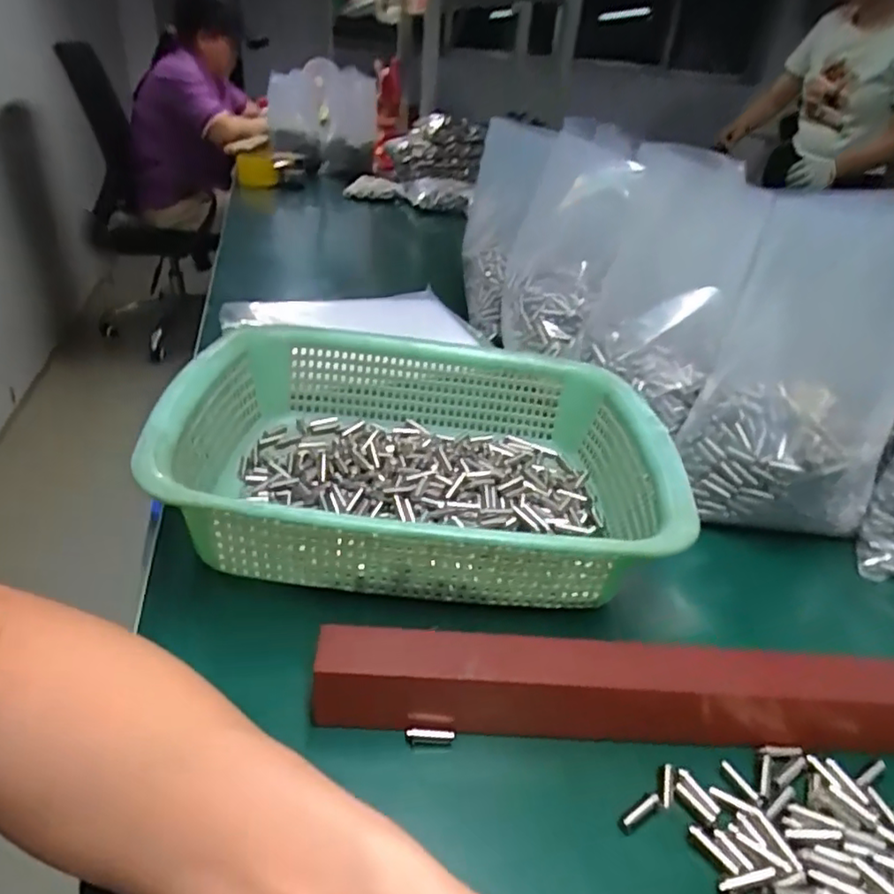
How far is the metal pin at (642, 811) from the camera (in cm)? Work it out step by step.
Opposite edges: (619, 829), (658, 796)
Physical size ~ 2.1 cm
Size in pixels = sqrt((658 - 619)**2 + (829 - 796)**2) = 51 px
Focal length ~ 620 px
Depth = focal length * physical size / size in pixels = 620 * 2.1 / 51 = 25.5 cm
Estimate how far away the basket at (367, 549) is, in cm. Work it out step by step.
Opposite edges: (132, 453), (701, 521)
Physical size ~ 36.7 cm
Size in pixels = sqrt((701 - 132)**2 + (521 - 453)**2) = 573 px
Depth = focal length * physical size / size in pixels = 620 * 36.7 / 573 = 39.7 cm
